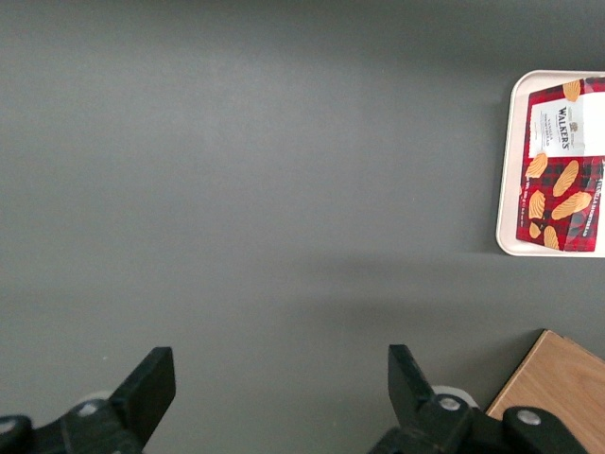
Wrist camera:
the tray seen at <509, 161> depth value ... 53.7 centimetres
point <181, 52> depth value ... 51.3 centimetres
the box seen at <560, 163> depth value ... 47.8 centimetres
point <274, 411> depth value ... 61.1 centimetres
